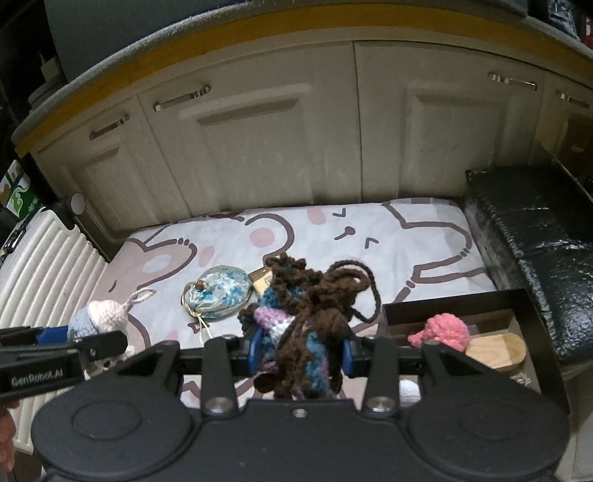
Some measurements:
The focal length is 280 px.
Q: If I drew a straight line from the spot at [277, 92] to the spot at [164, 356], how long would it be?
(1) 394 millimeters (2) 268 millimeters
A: (1)
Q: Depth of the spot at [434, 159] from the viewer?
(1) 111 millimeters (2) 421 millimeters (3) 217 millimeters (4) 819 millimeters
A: (2)
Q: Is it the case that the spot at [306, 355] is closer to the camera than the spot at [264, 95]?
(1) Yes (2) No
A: (1)
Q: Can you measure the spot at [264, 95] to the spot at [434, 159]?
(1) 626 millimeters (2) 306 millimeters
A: (2)
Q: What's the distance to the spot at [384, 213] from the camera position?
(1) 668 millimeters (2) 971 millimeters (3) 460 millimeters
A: (3)
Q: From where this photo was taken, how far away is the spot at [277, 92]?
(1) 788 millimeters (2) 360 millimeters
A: (2)
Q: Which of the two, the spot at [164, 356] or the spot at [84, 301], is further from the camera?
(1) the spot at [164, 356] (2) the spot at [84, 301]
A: (2)
